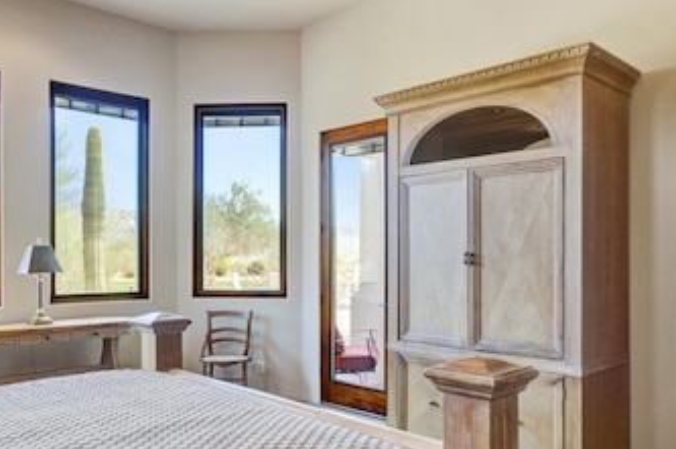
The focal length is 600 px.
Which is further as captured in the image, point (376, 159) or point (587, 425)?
point (376, 159)

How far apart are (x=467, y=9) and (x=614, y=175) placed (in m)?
1.60

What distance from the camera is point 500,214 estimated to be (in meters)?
3.26

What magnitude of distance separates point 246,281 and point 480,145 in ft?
8.24

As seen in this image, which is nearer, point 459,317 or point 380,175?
point 459,317

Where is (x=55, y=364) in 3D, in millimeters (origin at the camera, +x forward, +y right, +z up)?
(4421, -2152, -1065)

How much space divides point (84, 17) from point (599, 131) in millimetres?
3935

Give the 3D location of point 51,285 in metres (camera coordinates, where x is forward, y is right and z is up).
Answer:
(4.48, -2.21, -0.47)

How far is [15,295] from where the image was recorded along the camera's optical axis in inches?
168

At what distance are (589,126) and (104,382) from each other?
2.54 meters

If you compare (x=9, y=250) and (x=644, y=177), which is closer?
(x=644, y=177)

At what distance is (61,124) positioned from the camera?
15.2ft

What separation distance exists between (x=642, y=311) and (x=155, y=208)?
3760mm

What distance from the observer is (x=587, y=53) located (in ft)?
9.53

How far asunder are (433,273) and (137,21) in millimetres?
3391

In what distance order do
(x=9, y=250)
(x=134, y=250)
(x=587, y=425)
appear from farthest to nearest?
(x=134, y=250) > (x=9, y=250) > (x=587, y=425)

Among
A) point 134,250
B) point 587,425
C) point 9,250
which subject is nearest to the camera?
point 587,425

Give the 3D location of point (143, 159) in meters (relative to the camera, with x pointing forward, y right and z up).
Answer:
(5.09, -1.70, 0.56)

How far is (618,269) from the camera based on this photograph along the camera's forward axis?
322cm

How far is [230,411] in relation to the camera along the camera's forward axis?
1.97 metres

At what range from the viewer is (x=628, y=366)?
3.27 metres

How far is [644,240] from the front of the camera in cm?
328

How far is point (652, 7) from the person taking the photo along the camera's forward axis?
3274mm
